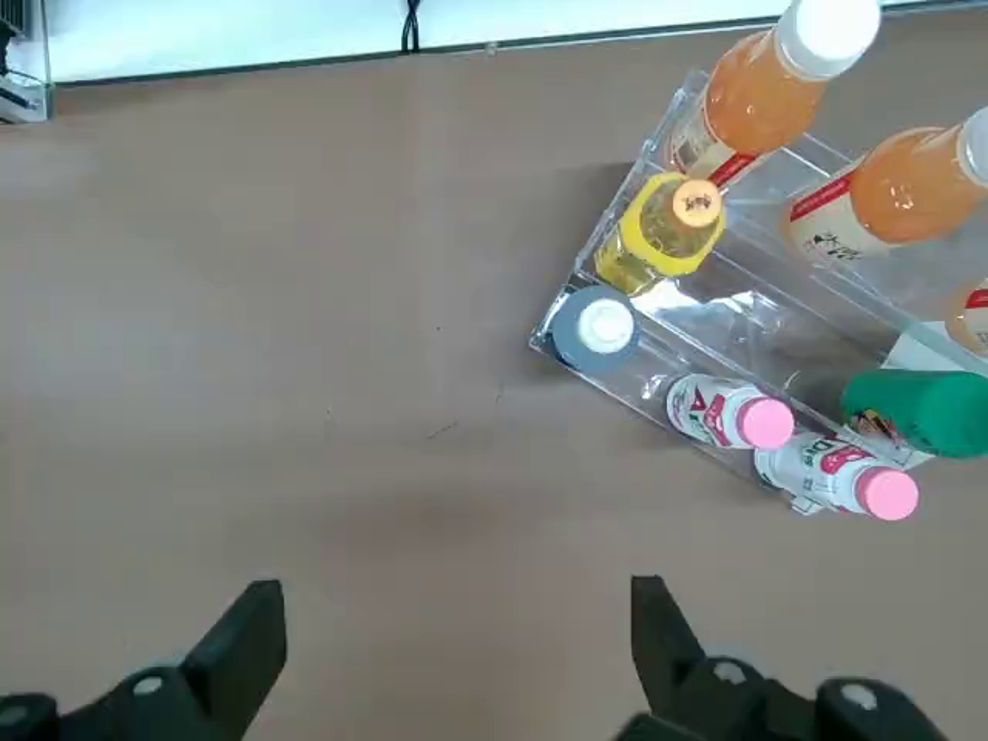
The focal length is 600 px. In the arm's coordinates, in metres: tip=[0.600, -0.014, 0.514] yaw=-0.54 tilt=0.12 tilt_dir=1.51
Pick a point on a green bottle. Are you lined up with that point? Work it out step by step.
Green bottle: pixel (931, 409)
Where the gripper would land: (516, 418)
Gap right in the picture ≈ 0.311 m
Gap up in the picture ≈ 0.022 m
Picture right, in the arm's axes = (cos(yaw), sin(yaw)) = (cos(-0.54), sin(-0.54)) = (0.858, -0.514)
Picture up, in the arm's axes = (-sin(yaw), cos(yaw)) = (0.514, 0.858)
Move = gap right * picture right + gap up * picture up = 0.311 * (0.858, -0.514) + 0.022 * (0.514, 0.858) = (0.278, -0.141) m
New position = tip + move = (0.600, -0.014) + (0.278, -0.141) = (0.878, -0.155) m
Length of the move = sqrt(0.278^2 + (-0.141)^2) = 0.312 m
Lined up (within 0.02 m)? 0.312 >= 0.02, so no
